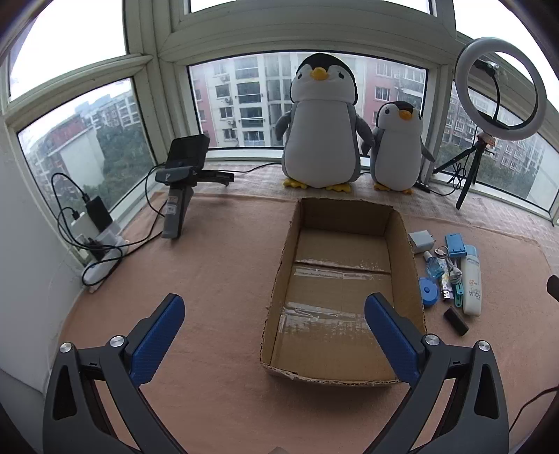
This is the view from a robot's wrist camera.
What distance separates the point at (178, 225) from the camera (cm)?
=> 36.4 centimetres
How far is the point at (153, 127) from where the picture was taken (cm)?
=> 46.5 centimetres
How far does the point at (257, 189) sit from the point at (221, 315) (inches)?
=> 11.5 inches
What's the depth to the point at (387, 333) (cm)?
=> 8.0 centimetres
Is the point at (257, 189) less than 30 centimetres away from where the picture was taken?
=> no
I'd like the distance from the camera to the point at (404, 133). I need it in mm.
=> 348 millimetres
